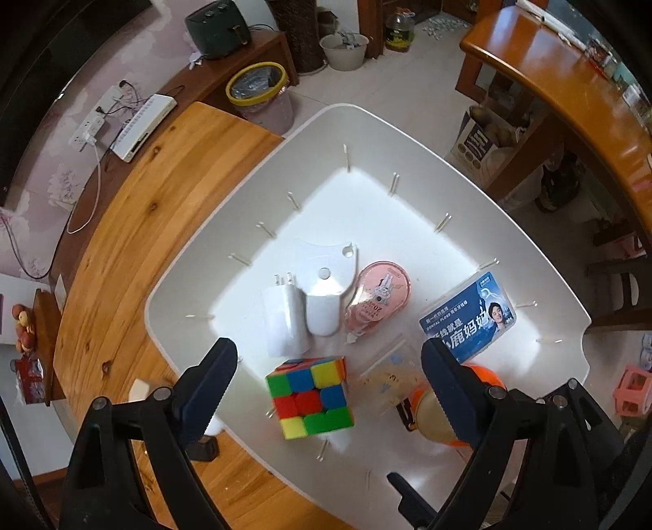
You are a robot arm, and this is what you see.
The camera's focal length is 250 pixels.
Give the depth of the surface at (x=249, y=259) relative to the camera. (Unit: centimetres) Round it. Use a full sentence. The z-distance from the camera to the surface at (x=249, y=259) is 24 centimetres.
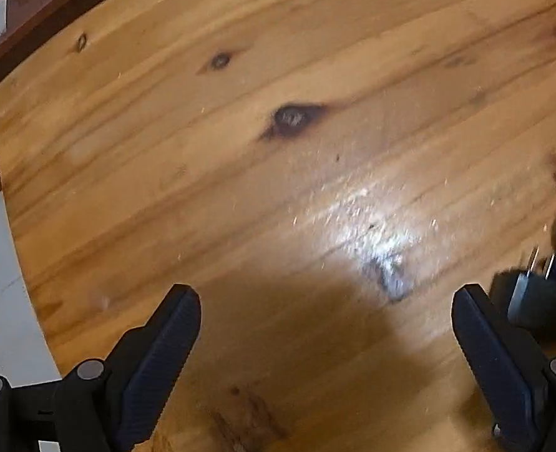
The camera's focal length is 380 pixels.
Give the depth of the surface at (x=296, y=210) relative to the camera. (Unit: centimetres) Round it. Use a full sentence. The z-distance from the camera to the surface at (x=296, y=210) is 22 centimetres.
